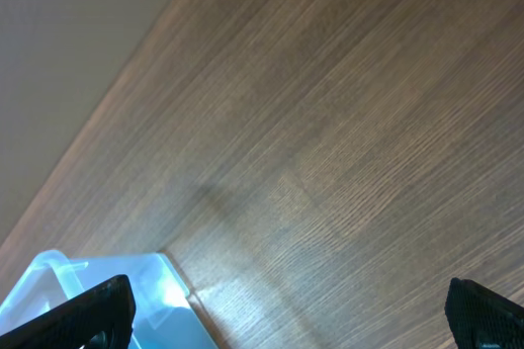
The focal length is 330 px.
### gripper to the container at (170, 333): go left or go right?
Left.

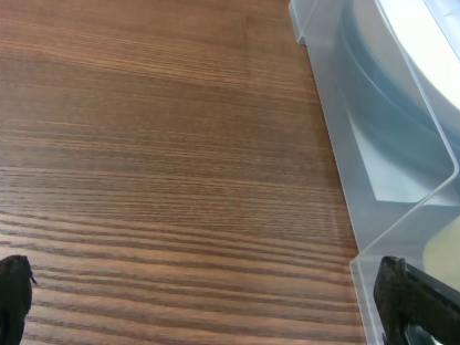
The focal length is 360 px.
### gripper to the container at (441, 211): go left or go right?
Right.

